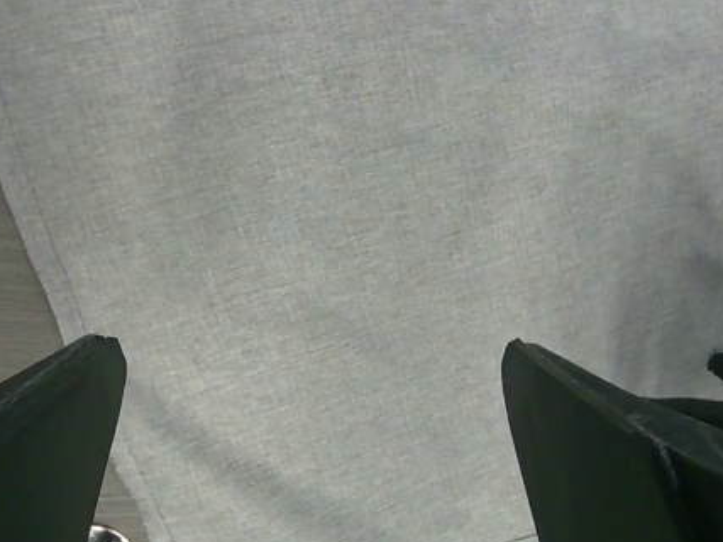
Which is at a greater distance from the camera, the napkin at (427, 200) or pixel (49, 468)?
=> the napkin at (427, 200)
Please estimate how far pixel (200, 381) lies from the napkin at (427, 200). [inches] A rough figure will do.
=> approx. 6 inches
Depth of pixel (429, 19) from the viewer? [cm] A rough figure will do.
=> approx. 33 centimetres
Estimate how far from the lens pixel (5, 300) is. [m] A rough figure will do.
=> approx. 0.27 metres
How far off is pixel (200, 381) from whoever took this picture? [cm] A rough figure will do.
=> approx. 31 centimetres
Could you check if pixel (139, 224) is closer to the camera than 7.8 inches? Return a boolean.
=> false
